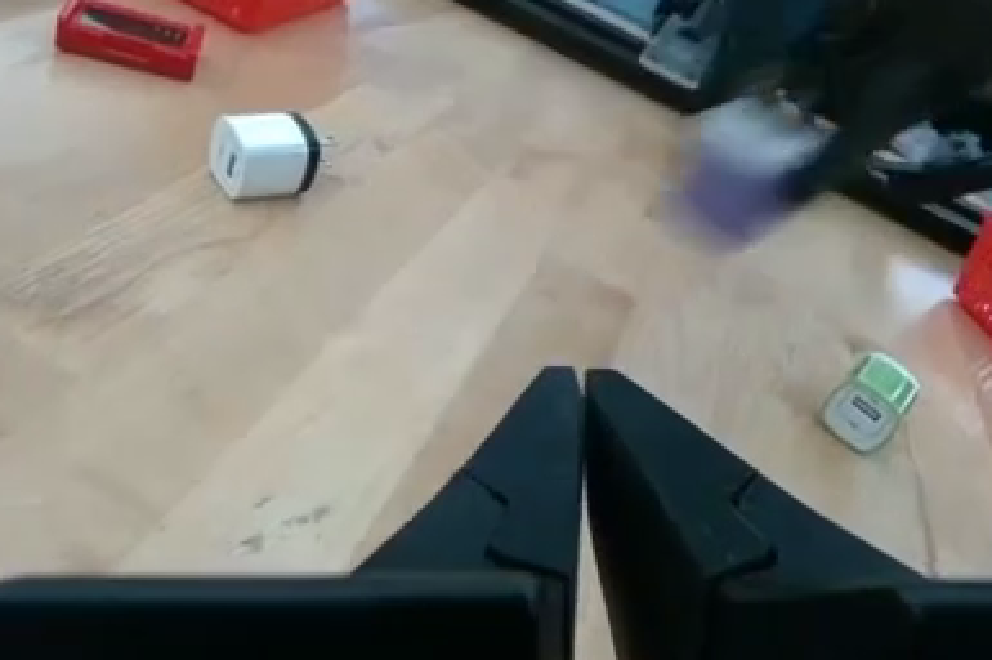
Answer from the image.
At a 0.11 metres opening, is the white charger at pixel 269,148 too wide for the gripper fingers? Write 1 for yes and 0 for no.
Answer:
0
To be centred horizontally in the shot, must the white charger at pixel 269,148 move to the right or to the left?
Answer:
right
